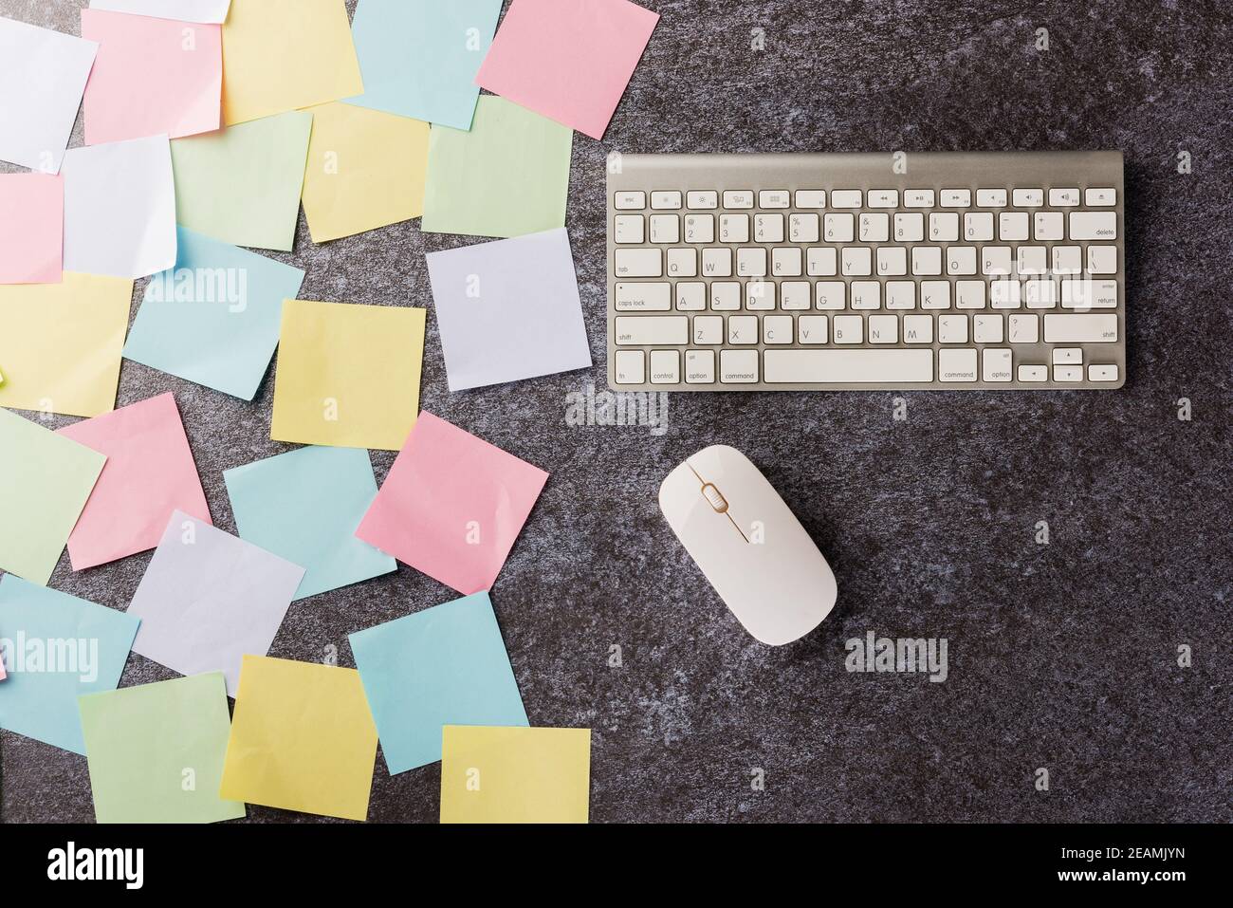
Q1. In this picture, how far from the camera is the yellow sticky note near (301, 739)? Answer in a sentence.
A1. From the viewpoint of this photo, the yellow sticky note near (301, 739) is 17.2 inches away.

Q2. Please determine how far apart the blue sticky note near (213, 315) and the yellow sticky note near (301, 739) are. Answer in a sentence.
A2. Taking depth into account, the blue sticky note near (213, 315) and the yellow sticky note near (301, 739) are 9.2 inches apart.

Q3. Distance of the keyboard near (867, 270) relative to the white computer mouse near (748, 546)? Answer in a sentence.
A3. The distance of the white computer mouse near (748, 546) from the keyboard near (867, 270) is about 6.1 inches.

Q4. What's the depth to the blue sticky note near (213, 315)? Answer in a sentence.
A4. Measured from the camera, the blue sticky note near (213, 315) is 17.4 inches away.

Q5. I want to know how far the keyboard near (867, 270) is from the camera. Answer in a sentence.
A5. The photo places the keyboard near (867, 270) at a depth of 16.5 inches.

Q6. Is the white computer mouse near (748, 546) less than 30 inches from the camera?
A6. Yes.

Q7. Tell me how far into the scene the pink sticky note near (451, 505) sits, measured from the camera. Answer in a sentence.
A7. From the viewpoint of this photo, the pink sticky note near (451, 505) is 17.2 inches away.

